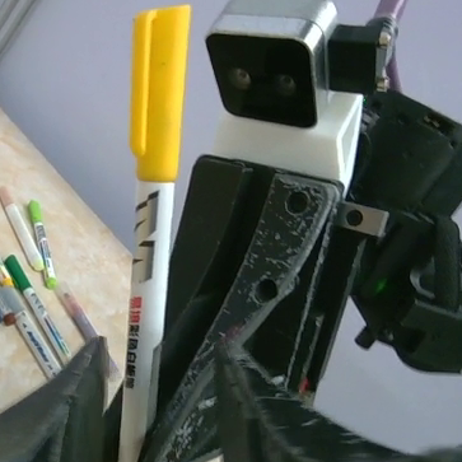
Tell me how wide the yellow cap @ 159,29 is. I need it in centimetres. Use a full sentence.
For the yellow cap @ 159,29, the width is 1.2 centimetres.
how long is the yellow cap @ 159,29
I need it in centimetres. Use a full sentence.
In real life, the yellow cap @ 159,29 is about 3.9 centimetres long.
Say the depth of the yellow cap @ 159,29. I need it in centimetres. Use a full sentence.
The estimated depth of the yellow cap @ 159,29 from the camera is 11.3 centimetres.
